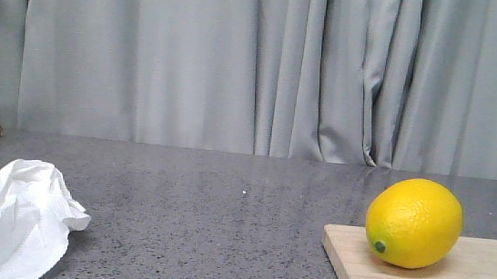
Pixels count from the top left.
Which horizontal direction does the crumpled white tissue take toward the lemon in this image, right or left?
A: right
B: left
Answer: A
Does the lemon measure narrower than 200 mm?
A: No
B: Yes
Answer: B
